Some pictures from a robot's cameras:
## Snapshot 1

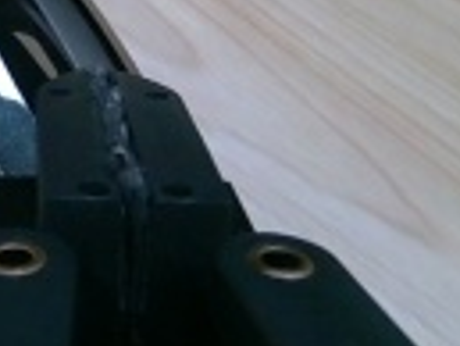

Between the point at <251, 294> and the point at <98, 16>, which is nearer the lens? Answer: point at <251, 294>
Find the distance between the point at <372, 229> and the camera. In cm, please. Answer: 13.6
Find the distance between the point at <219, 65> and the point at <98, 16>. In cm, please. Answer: 3.1
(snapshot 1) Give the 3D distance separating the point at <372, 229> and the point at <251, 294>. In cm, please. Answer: 6.7
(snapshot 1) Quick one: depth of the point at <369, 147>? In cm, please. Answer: 14.4
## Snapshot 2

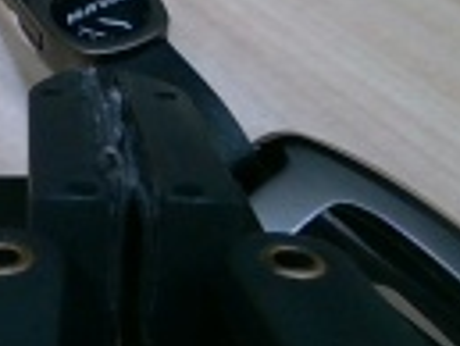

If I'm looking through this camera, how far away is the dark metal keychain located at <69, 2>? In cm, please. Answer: 11.3
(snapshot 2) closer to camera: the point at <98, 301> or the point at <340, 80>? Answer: point at <98, 301>
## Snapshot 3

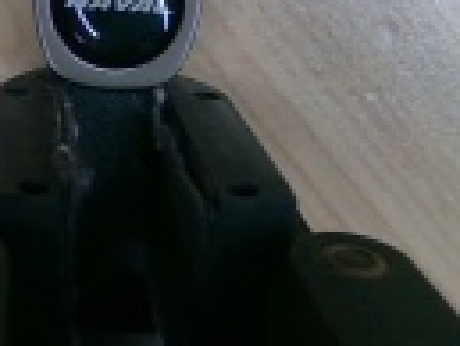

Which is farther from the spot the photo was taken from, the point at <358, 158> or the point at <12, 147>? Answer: point at <358, 158>
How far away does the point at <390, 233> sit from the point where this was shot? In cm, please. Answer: 12.4
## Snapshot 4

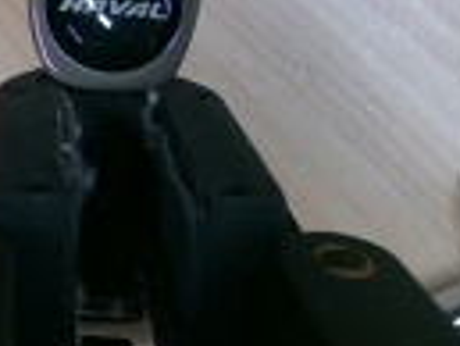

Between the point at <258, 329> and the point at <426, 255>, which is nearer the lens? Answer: point at <258, 329>
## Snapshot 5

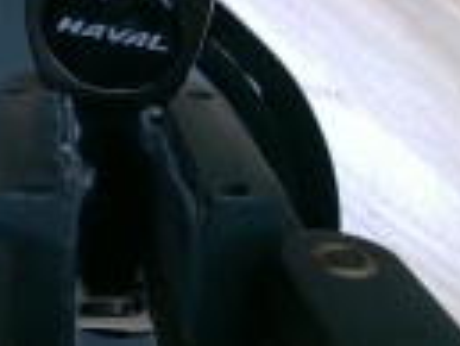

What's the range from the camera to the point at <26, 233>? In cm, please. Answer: 7.8
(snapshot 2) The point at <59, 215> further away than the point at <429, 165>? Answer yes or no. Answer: no
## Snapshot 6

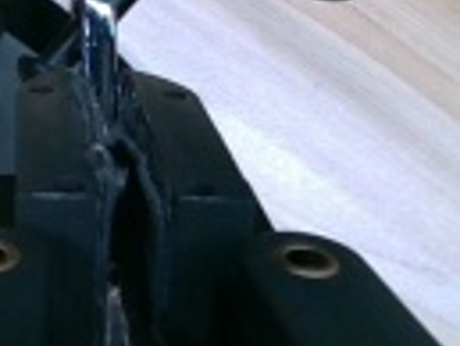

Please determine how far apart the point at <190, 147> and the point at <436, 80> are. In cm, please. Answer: 26.7
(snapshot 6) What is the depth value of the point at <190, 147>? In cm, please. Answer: 8.9
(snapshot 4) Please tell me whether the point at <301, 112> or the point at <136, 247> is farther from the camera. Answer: point at <301, 112>
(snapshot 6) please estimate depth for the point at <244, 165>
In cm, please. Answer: 31.2
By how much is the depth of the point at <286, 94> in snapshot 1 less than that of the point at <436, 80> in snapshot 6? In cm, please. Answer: 19.5
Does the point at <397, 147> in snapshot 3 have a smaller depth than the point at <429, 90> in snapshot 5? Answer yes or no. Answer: yes
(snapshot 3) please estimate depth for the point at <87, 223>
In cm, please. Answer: 8.7
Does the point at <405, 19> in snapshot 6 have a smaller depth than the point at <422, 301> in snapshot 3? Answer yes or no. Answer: no
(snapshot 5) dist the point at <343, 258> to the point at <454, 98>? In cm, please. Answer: 23.4
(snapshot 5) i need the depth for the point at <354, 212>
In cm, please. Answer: 29.0
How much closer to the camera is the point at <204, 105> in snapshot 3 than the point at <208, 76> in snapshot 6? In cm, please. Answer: 22.7
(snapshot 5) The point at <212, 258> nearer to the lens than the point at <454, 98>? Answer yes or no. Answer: yes
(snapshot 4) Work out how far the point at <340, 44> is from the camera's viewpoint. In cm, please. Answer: 21.5
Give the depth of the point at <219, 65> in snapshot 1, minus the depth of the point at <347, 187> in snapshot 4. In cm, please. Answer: -7.7
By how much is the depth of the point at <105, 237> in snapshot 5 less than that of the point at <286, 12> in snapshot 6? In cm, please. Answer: 23.0
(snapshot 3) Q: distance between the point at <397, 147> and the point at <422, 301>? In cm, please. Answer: 4.9
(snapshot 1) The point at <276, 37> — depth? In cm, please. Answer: 15.1
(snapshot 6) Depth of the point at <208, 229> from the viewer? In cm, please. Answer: 8.1
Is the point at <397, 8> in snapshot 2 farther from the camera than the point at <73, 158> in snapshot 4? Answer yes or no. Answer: yes
